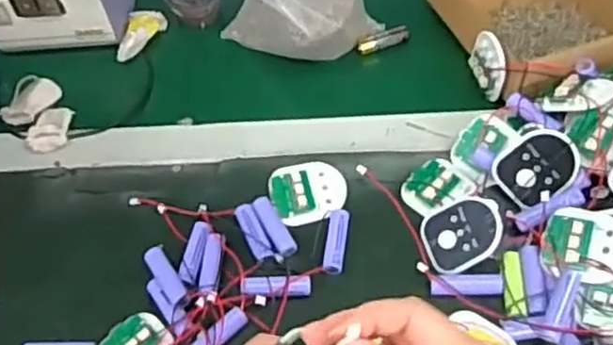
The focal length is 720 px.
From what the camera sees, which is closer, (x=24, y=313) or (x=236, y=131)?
(x=24, y=313)

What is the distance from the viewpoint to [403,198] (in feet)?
1.822

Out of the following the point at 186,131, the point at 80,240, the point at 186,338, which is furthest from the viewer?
the point at 186,131

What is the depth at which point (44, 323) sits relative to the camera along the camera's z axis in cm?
51.6

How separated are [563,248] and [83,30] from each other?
451mm

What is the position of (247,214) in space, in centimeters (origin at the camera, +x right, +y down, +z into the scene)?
(-4.5, 3.2, 54.4)

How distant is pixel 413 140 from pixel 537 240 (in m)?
0.131

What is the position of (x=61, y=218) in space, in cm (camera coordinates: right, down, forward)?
(-19.3, 3.6, 56.9)

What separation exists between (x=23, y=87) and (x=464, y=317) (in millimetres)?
429

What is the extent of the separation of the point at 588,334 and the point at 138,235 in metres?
0.327

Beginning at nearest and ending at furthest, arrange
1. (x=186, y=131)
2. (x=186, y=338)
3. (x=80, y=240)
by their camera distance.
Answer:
(x=186, y=338), (x=80, y=240), (x=186, y=131)

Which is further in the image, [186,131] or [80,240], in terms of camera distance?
[186,131]

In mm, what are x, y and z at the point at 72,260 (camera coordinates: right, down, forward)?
(-177, 67, 545)

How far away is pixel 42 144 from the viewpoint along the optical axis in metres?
0.603

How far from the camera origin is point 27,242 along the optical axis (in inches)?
22.09

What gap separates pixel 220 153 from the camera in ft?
1.961

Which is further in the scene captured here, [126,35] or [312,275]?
[126,35]

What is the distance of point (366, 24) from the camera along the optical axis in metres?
0.668

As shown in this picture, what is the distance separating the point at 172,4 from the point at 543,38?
344mm

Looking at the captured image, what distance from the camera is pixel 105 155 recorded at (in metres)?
0.596

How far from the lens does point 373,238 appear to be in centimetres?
54.3

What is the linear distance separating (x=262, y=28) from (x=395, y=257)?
24.3 centimetres

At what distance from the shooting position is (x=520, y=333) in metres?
0.475
